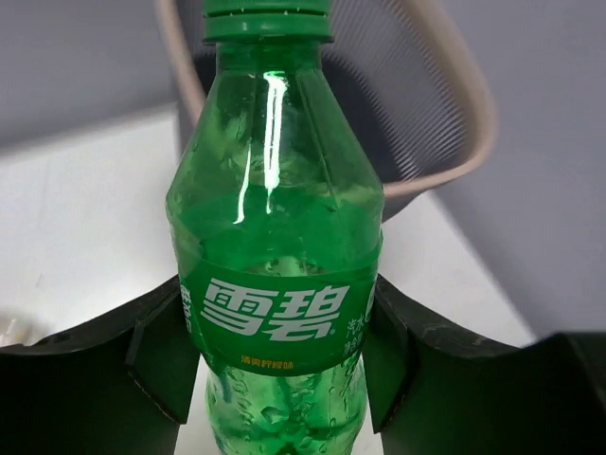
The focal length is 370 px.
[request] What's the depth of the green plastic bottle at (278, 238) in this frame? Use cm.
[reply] roughly 7.0 centimetres
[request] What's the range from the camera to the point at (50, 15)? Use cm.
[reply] roughly 38.1 centimetres
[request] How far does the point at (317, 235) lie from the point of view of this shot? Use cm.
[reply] roughly 7.2 centimetres
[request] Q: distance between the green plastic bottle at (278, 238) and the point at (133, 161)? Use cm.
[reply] roughly 52.8 centimetres
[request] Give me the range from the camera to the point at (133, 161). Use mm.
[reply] roughly 534 millimetres
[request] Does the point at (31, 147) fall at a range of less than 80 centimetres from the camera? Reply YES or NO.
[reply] YES
